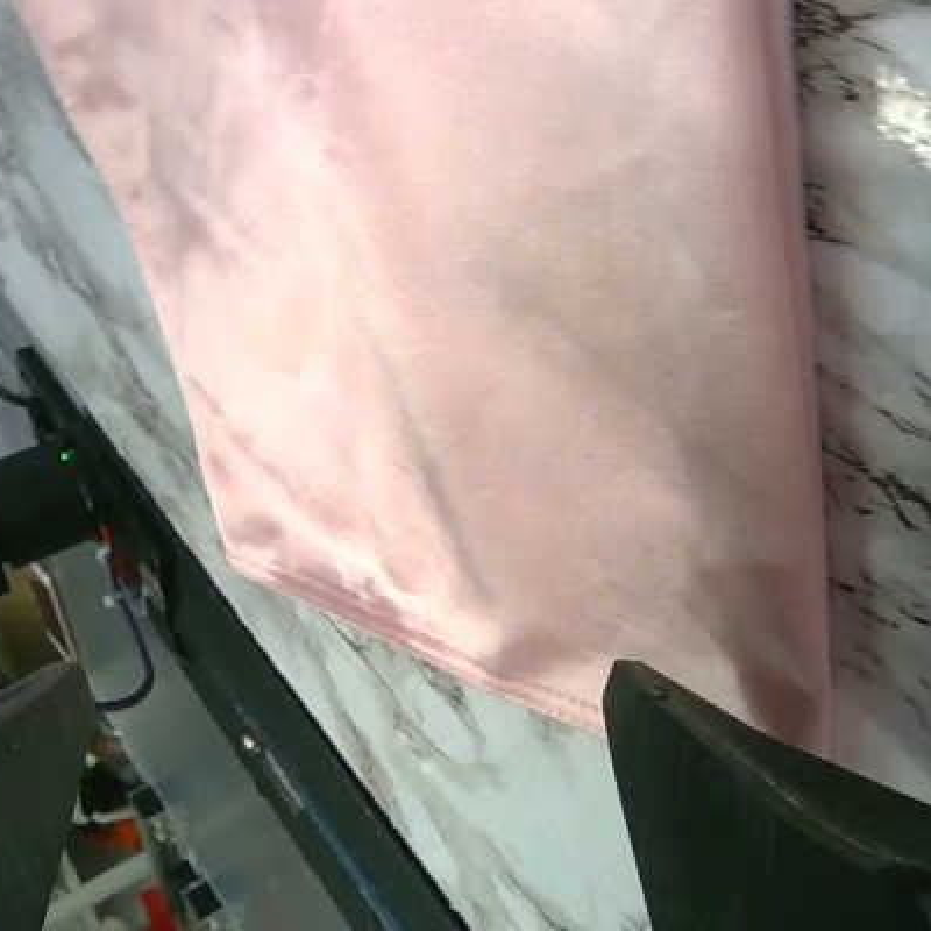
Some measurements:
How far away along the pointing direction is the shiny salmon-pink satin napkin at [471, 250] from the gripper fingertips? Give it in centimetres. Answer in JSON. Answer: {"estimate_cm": 7.0}
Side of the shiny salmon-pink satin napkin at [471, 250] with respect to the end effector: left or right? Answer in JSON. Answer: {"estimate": "right"}
